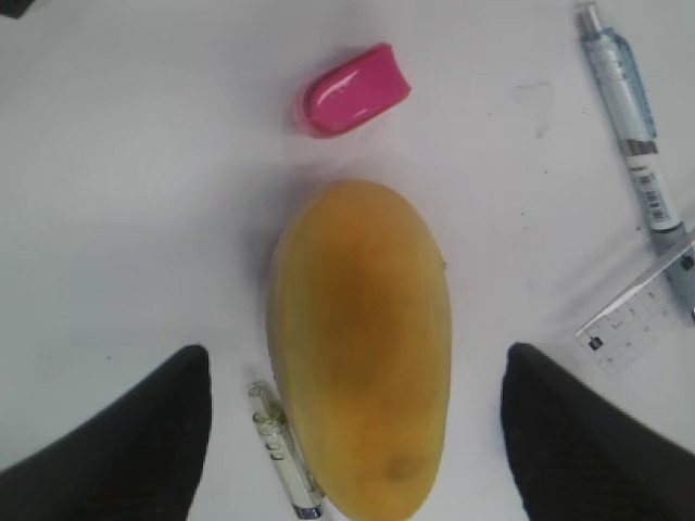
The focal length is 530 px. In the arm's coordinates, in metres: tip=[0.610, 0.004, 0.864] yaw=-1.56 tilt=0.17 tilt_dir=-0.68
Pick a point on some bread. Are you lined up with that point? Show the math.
Bread: pixel (364, 347)
Where the gripper would land: (344, 327)
Gap right in the picture: about 0.006 m
Gap up in the picture: about -0.006 m
Picture right, in the arm's axes = (cos(yaw), sin(yaw)) = (cos(-1.56), sin(-1.56)) = (0.011, -1.000)
Picture up, in the arm's axes = (-sin(yaw), cos(yaw)) = (1.000, 0.011)
Move = gap right * picture right + gap up * picture up = 0.006 * (0.011, -1.000) + (-0.006) * (1.000, 0.011) = (-0.006, -0.006) m
Target = tip + move = (0.610, 0.004) + (-0.006, -0.006) = (0.604, -0.002) m
Distance to move = sqrt((-0.006)^2 + (-0.006)^2) = 0.008 m
Lined up (within 0.02 m)? 0.008 < 0.02, so yes
